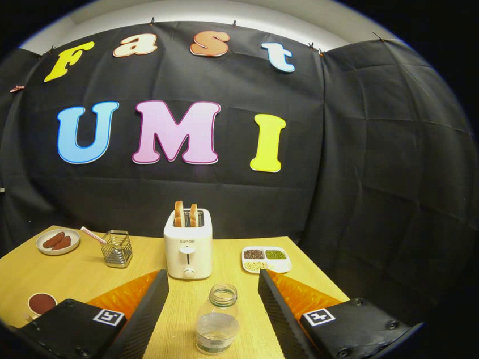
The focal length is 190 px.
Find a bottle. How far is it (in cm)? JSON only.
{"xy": [217, 324], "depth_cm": 17.0}
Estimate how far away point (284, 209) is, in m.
0.843
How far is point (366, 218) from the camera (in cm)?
67.2
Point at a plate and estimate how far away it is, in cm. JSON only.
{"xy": [71, 232], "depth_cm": 57.8}
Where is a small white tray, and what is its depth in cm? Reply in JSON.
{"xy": [278, 265], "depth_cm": 50.0}
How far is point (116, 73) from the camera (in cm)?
56.1
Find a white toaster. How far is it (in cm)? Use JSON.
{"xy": [187, 240], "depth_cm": 40.8}
